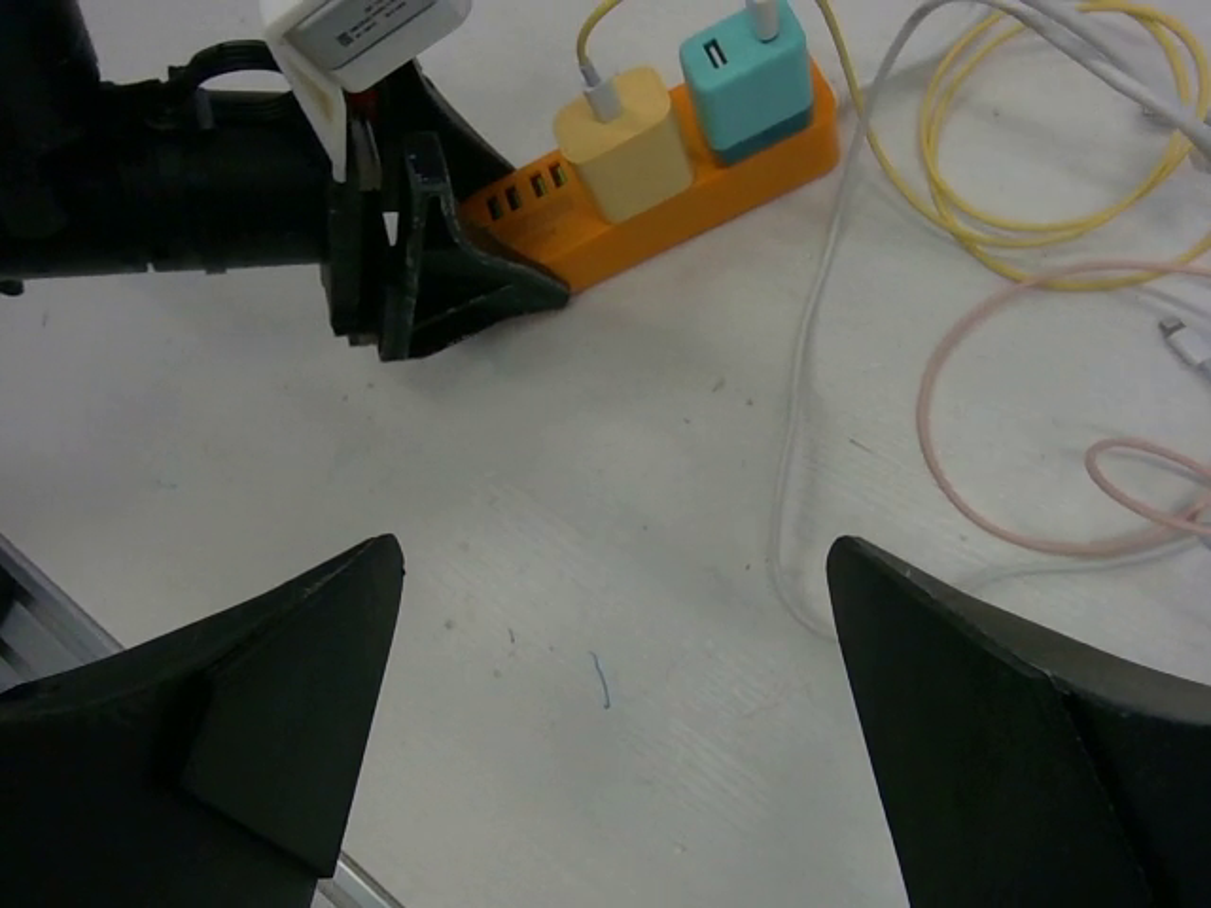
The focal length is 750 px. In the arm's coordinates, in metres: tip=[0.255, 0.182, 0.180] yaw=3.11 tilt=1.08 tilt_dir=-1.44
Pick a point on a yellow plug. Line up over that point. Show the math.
Yellow plug: pixel (625, 152)
Going straight down, the gripper lands at: (732, 578)
Error right in the picture ≈ -0.024 m
Error up in the picture ≈ 0.148 m
Picture right, in the arm's axes = (cos(yaw), sin(yaw)) = (cos(3.11), sin(3.11)) = (-1.000, 0.032)
Picture up, in the arm's axes = (-sin(yaw), cos(yaw)) = (-0.032, -1.000)
Move = error right × picture right + error up × picture up = -0.024 × (-1.000, 0.032) + 0.148 × (-0.032, -1.000) = (0.019, -0.149) m
Goal = tip + move = (0.255, 0.182) + (0.019, -0.149) = (0.274, 0.033) m
Distance to move = √(0.019² + (-0.149)²) = 0.150 m
Lined up before moving (within 0.02 m)? 0.150 ≥ 0.02, so no
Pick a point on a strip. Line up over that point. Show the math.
Strip: pixel (757, 161)
Going straight down, the gripper lands at: (732, 578)
Error right in the picture ≈ 0.019 m
Error up in the picture ≈ 0.162 m
Picture right, in the arm's axes = (cos(yaw), sin(yaw)) = (cos(3.11), sin(3.11)) = (-1.000, 0.032)
Picture up, in the arm's axes = (-sin(yaw), cos(yaw)) = (-0.032, -1.000)
Move = error right × picture right + error up × picture up = 0.019 × (-1.000, 0.032) + 0.162 × (-0.032, -1.000) = (-0.024, -0.161) m
Goal = tip + move = (0.255, 0.182) + (-0.024, -0.161) = (0.231, 0.021) m
Distance to move = √((-0.024)² + (-0.161)²) = 0.163 m
Lined up before moving (within 0.02 m)? 0.163 ≥ 0.02, so no
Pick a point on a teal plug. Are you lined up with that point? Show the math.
Teal plug: pixel (742, 80)
Going straight down, the gripper lands at: (732, 578)
Error right in the picture ≈ 0.019 m
Error up in the picture ≈ 0.166 m
Picture right, in the arm's axes = (cos(yaw), sin(yaw)) = (cos(3.11), sin(3.11)) = (-1.000, 0.032)
Picture up, in the arm's axes = (-sin(yaw), cos(yaw)) = (-0.032, -1.000)
Move = error right × picture right + error up × picture up = 0.019 × (-1.000, 0.032) + 0.166 × (-0.032, -1.000) = (-0.024, -0.165) m
Goal = tip + move = (0.255, 0.182) + (-0.024, -0.165) = (0.231, 0.017) m
Distance to move = √((-0.024)² + (-0.165)²) = 0.167 m
Lined up (within 0.02 m)? 0.167 ≥ 0.02, so no
